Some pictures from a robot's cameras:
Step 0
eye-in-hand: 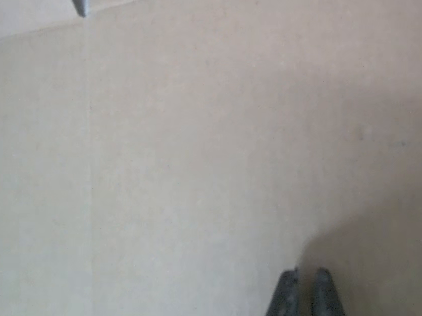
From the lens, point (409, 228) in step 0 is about 8.4 cm away.
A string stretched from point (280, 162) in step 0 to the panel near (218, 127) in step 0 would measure 2.4 cm.
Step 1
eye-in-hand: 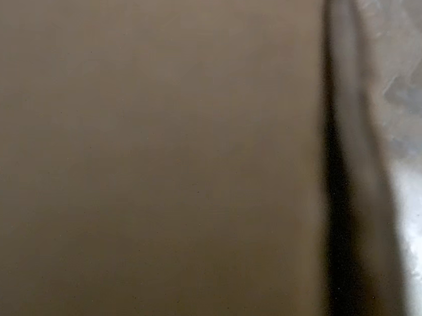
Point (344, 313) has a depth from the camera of 6.5 cm.
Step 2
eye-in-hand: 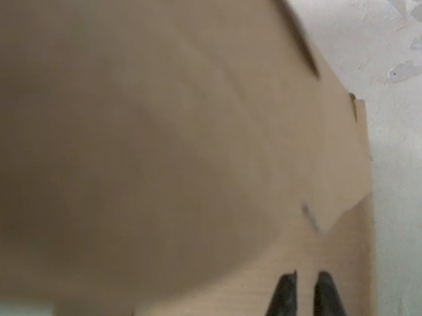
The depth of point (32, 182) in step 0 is 15.7 cm.
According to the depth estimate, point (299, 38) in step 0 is 10.0 cm from the camera.
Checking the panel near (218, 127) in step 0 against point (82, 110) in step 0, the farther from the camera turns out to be point (82, 110) in step 0.
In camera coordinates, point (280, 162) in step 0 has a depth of 10.3 cm.
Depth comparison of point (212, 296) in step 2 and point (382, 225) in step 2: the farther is point (212, 296) in step 2.
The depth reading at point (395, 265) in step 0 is 8.6 cm.
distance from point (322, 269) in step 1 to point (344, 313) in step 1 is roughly 2.0 cm
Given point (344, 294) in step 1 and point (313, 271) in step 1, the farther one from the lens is point (344, 294) in step 1.
